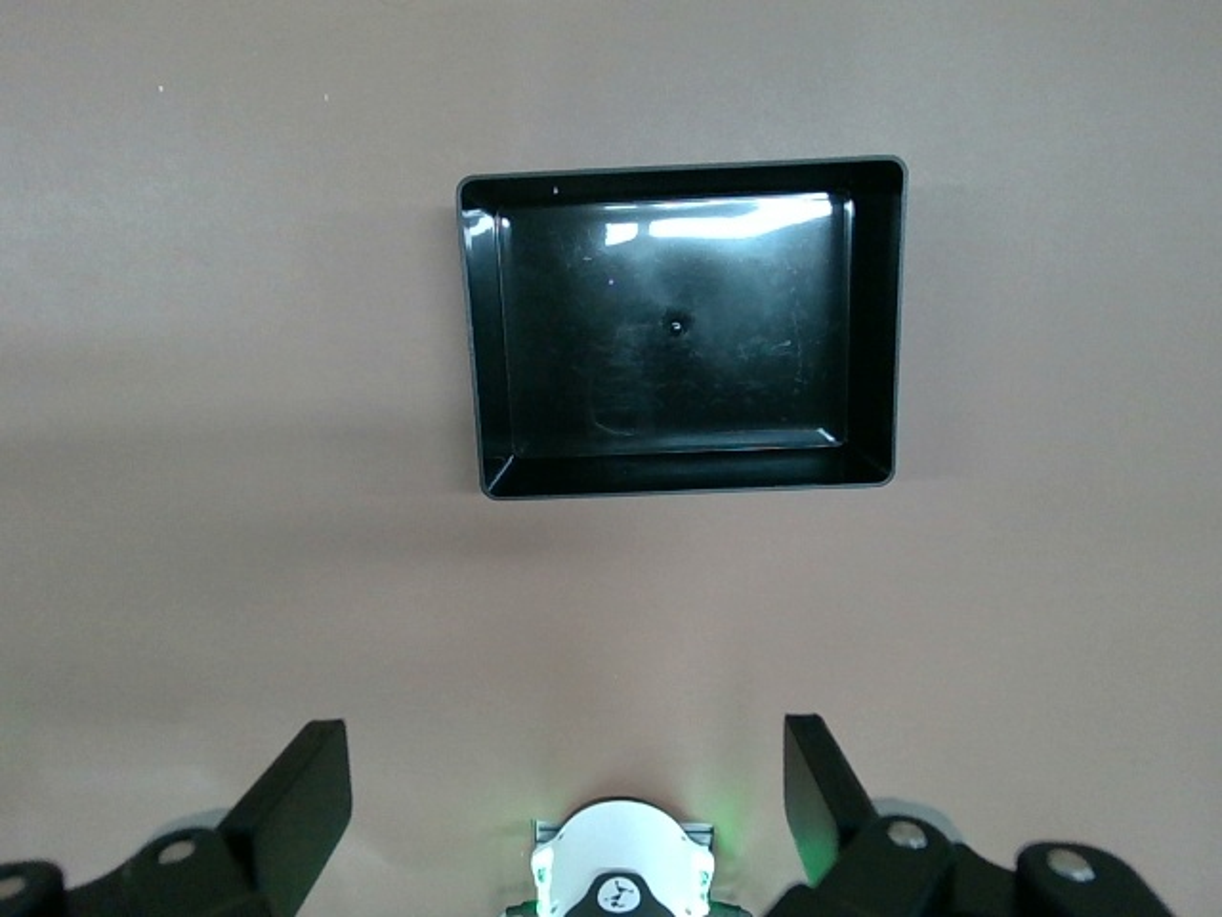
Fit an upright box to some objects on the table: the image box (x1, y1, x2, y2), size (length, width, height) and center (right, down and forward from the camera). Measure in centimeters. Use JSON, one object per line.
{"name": "black plastic tray", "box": [458, 159, 905, 499], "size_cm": [33.8, 25.6, 6.3], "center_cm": [5.8, -10.2, 61.0]}

